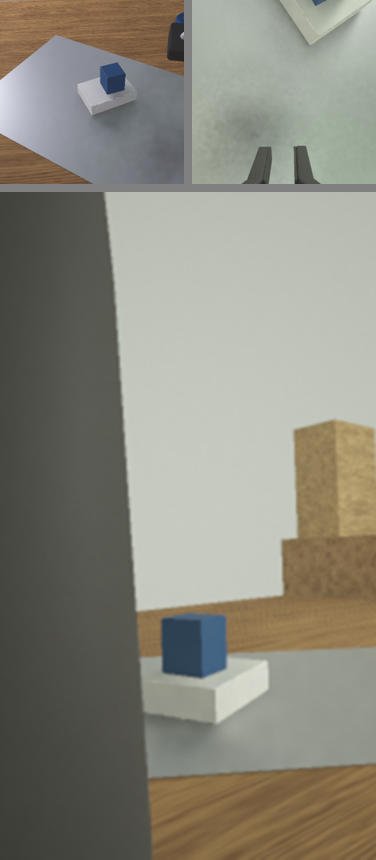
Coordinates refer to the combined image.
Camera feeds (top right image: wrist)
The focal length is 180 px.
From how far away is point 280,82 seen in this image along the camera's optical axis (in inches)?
7.08

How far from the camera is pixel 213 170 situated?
166mm

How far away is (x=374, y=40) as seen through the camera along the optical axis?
199 millimetres

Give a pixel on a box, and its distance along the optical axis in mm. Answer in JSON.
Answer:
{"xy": [322, 13], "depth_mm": 162}

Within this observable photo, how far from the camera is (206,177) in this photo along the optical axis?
165 mm

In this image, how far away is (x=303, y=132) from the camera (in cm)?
18.1

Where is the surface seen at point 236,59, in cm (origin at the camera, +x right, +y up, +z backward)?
(-4.4, 3.0, -17.4)

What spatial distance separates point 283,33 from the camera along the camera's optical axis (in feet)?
0.599

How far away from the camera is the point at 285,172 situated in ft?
0.577

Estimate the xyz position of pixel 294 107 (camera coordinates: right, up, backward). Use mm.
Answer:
(11, -16, -181)

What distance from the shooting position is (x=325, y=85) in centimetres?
18.7
